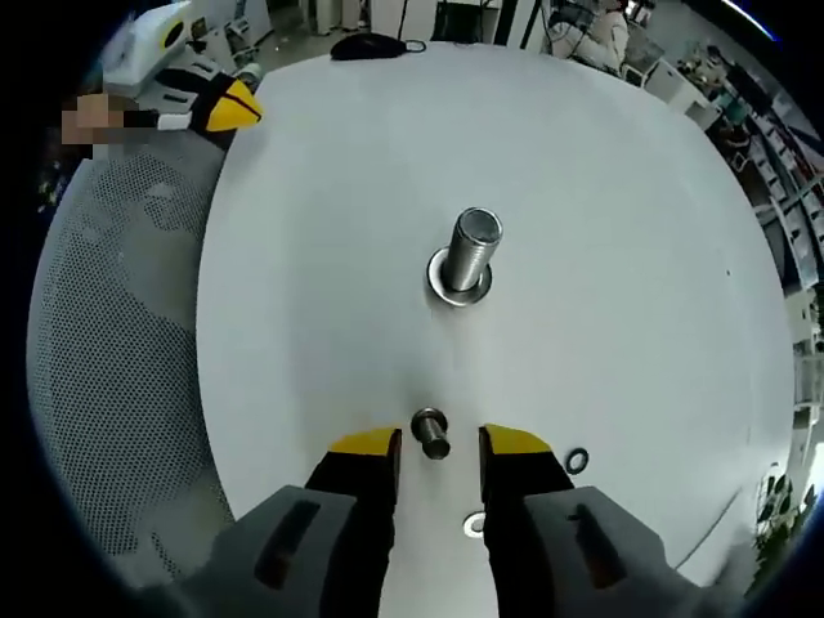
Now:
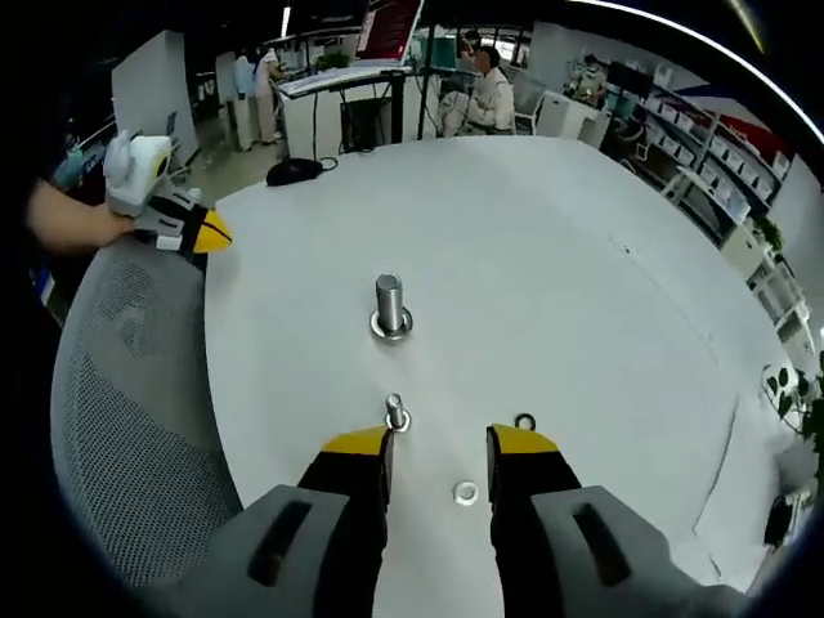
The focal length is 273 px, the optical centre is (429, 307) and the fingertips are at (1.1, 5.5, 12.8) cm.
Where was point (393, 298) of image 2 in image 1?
[479, 252]
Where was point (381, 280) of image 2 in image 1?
[468, 218]
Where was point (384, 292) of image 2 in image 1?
[467, 240]
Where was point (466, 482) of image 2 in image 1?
[477, 514]
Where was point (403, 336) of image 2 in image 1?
[470, 303]
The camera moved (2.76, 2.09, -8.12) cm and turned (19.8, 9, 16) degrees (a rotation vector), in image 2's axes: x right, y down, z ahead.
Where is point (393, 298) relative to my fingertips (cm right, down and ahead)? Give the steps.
Same point in image 1: (479, 252)
Lens distortion: small
Without the rotation = (479, 252) rotated by (-19.8, -9, -16) degrees = (432, 341)
Shift in y = 341 - 298 = 43 px
Pixels from centre = 341 - 307 = 34 px
Depth = (focal length · move down - pixels from centre · move ahead) / shift = (273 · 2.09 - 34 · (-8.12)) / 43 = (570.57 - (-276.08)) / 43 = 846.65 / 43 = 19.7 cm
Right of the camera = (x - centre x) · depth / focal length = (393 - 429) · 19.7 / 273 = -2.6 cm
Down from the camera = (y - centre y) · depth / focal length = (298 - 307) · 19.7 / 273 = -0.6 cm
From the fingertips = (right, down, depth) - fingertips = (-2.6, -0.6, 19.7) - (1.1, 5.5, 12.8) = (-3.7, -6.1, 6.9) cm
If I closed now, would that point be between the fingertips? no
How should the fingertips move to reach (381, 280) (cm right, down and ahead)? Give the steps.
Same point in image 1: (468, 218)
Lens distortion: small
Without the rotation = (468, 218) rotated by (-19.8, -9, -16) degrees = (412, 314)
Shift in y = 314 - 280 = 34 px
Pixels from centre = 314 - 307 = 7 px
Depth = (focal length · move down - pixels from centre · move ahead) / shift = (273 · 2.09 - 7 · (-8.12)) / 34 = (570.57 - (-56.84)) / 34 = 627.41 / 34 = 18.5 cm
Right of the camera = (x - centre x) · depth / focal length = (381 - 429) · 18.5 / 273 = -3.3 cm
Down from the camera = (y - centre y) · depth / focal length = (280 - 307) · 18.5 / 273 = -1.8 cm
From the fingertips = (right, down, depth) - fingertips = (-3.3, -1.8, 18.5) - (1.1, 5.5, 12.8) = (-4.4, -7.3, 5.7) cm
If I closed now, would that point be between the fingertips? no
